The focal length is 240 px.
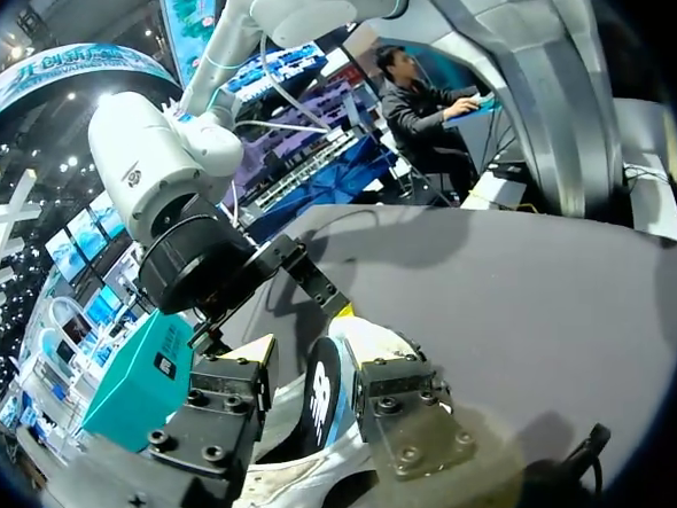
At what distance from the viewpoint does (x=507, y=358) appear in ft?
0.52

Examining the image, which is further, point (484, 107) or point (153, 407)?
point (484, 107)

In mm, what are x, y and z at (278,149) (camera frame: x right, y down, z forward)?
(-618, -1093, 2322)

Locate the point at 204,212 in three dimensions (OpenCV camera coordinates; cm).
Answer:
(-9.7, -3.0, 15.7)

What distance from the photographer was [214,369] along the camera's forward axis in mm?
73

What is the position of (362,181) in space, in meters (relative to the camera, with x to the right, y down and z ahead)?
(0.276, -0.826, 2.697)

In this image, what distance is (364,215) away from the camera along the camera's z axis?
1.926 ft

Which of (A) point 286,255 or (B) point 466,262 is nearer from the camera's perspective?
(A) point 286,255

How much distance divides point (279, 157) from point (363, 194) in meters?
1.06

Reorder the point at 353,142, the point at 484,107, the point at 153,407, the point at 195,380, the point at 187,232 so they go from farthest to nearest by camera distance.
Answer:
the point at 353,142 > the point at 484,107 > the point at 153,407 > the point at 187,232 > the point at 195,380

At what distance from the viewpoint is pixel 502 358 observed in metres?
0.16

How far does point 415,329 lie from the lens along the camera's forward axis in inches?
9.91

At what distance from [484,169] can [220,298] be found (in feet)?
3.27

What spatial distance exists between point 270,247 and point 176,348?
497 millimetres

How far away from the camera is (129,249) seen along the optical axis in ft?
14.02

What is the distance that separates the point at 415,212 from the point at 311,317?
0.27 metres

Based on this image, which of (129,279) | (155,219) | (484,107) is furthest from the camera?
(129,279)

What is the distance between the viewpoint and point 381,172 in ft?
8.97

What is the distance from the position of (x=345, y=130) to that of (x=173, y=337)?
265.2cm

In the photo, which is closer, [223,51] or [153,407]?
[153,407]

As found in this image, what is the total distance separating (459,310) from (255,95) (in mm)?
2527

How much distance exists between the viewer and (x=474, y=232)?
12.11 inches

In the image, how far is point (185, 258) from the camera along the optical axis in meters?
0.11
